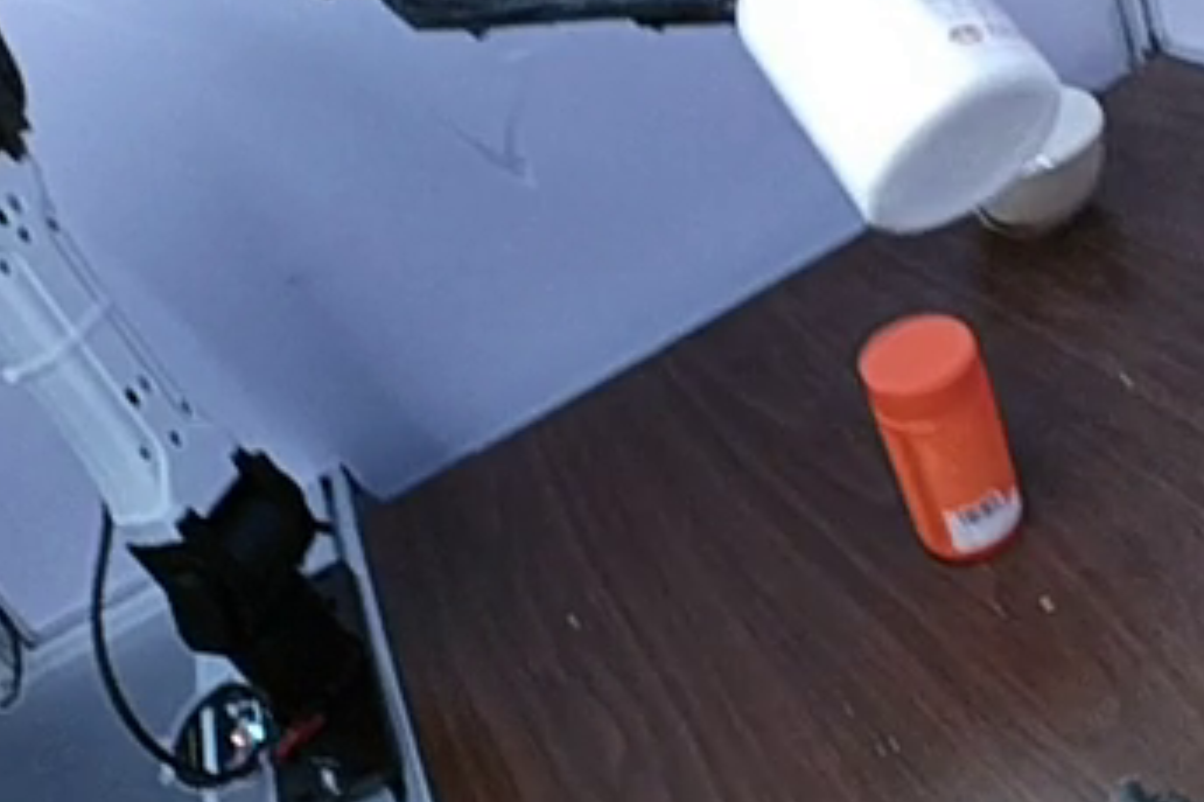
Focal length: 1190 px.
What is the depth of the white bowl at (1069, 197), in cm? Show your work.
Real size ≈ 9.3 cm
Opposite edges: (1016, 232), (1100, 112)
Size in the image = sqrt((1100 - 1016)^2 + (232 - 112)^2) = 146 px
Depth = focal length * real size / size in the image = 1190 * 9.3 / 146 = 75.8 cm
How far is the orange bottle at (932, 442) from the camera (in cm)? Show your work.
Real size ≈ 4.9 cm
Opposite edges: (891, 456), (998, 421)
Size in the image = sqrt((998 - 891)^2 + (456 - 421)^2) = 113 px
Depth = focal length * real size / size in the image = 1190 * 4.9 / 113 = 51.6 cm
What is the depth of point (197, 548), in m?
0.523
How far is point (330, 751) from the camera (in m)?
0.561
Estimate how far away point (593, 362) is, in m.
0.865
